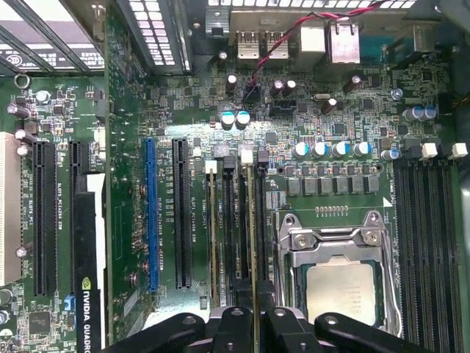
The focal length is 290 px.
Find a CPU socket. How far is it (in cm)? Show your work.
Location: (341, 287)
Opposite edges: (276, 275), (391, 273)
Size in pixels = sqrt((391 - 276)^2 + (275 - 273)^2) = 115 px
Actual size ≈ 7.4 cm
Depth = focal length * actual size / size in pixels = 290 * 7.4 / 115 = 18.7 cm
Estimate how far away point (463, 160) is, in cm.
19.2
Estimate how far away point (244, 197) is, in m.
0.182
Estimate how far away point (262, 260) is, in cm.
18.1
